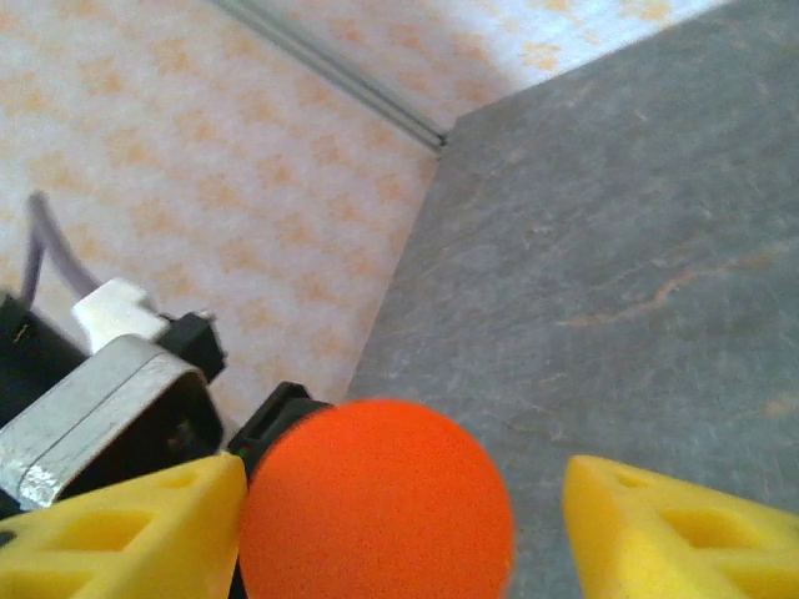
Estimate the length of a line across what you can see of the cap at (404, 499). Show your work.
Actual size ≈ 5.0 cm
Edge pixels: (245, 499), (508, 499)
Apparent size = 508 − 245 = 263 px
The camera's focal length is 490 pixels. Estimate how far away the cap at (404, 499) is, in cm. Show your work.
Depth = focal length × actual size / apparent size = 490 × 5.0 / 263 = 9.3 cm
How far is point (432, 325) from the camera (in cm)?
61.6
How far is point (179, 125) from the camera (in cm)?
68.0
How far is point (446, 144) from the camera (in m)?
0.79
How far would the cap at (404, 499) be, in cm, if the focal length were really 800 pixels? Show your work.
Depth = focal length × actual size / apparent size = 800 × 5.0 / 263 = 15.2 cm
